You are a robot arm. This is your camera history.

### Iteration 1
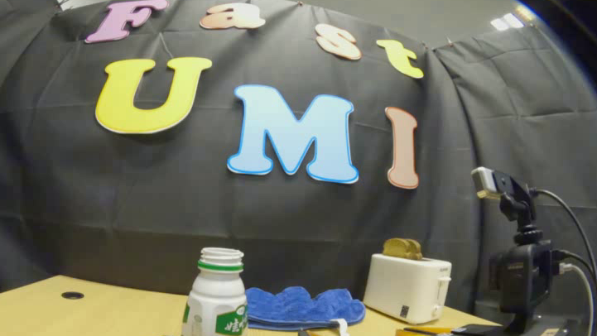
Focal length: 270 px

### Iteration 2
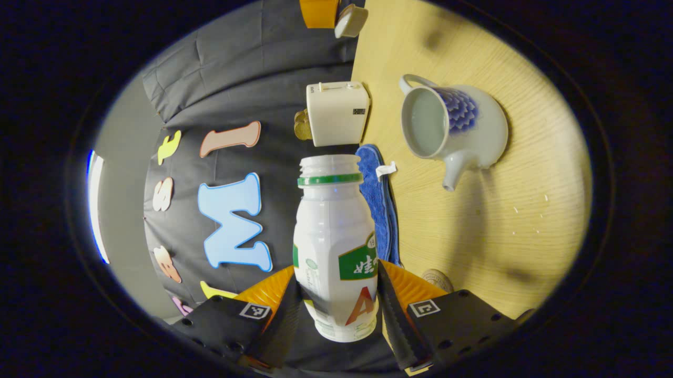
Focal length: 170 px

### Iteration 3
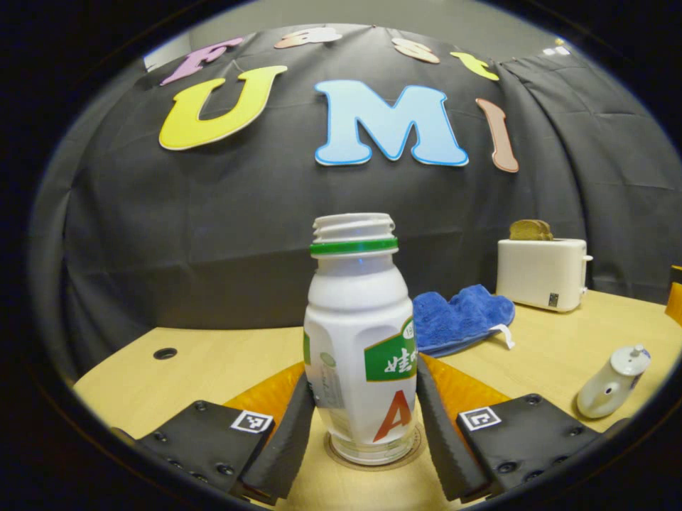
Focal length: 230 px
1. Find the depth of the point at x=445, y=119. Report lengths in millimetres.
458 mm.
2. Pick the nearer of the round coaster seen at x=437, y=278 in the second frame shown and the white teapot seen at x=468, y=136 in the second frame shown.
The white teapot.
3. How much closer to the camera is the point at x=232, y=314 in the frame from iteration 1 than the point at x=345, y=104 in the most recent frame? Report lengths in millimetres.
251 mm.
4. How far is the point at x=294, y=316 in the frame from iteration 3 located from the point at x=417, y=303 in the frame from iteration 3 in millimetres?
266 mm.
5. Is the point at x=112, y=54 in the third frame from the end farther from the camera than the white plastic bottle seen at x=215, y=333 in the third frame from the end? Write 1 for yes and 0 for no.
1
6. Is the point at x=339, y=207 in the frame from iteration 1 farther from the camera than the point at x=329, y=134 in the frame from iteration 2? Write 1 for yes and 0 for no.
1
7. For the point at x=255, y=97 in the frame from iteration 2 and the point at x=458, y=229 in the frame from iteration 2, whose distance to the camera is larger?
The point at x=255, y=97 in the frame from iteration 2.
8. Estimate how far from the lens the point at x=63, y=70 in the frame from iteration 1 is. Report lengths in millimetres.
620 mm.
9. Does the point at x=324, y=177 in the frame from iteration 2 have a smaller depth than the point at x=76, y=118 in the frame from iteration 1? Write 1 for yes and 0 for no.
1
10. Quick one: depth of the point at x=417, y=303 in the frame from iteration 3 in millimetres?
444 mm.
